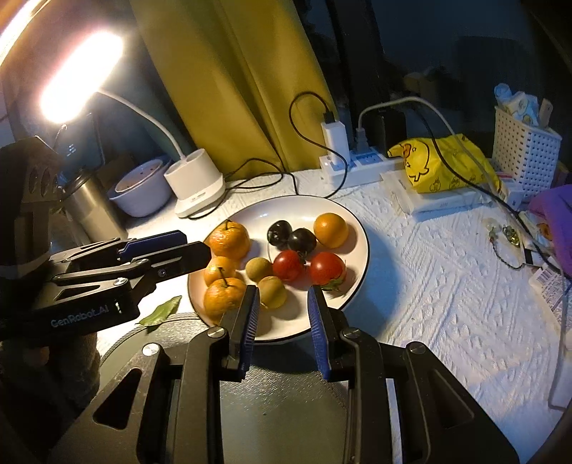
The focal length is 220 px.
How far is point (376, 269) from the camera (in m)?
0.19
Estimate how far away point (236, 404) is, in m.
0.13
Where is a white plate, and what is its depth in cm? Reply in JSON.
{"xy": [285, 323], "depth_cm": 17.0}
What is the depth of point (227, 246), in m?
0.22
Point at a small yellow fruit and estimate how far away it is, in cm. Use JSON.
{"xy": [227, 266], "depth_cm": 20.3}
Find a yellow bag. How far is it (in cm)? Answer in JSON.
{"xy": [428, 174], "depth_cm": 20.1}
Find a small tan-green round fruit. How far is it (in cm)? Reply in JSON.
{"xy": [259, 268], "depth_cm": 19.7}
